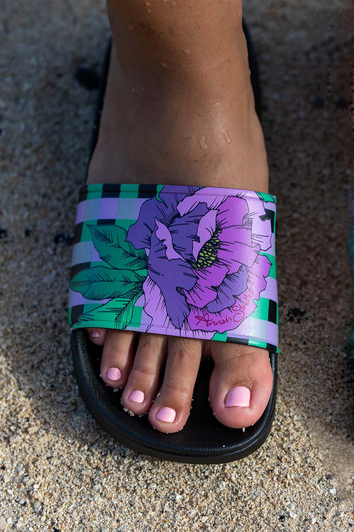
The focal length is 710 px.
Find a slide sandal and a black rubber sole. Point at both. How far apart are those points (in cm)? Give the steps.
Slide sandal: at (173, 295), depth ≈ 34.0 cm
Black rubber sole: at (201, 417), depth ≈ 33.6 cm
Offset across the image ≈ 5.9 cm
Depth offset = 34.0 - 33.6 = 0.4 cm
Distance = sqrt(offset across the image^2 + depth offset^2) = sqrt(5.9^2 + 0.4^2) = 5.9 cm
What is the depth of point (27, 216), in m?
0.408
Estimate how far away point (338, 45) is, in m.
0.450
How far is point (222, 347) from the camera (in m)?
0.339
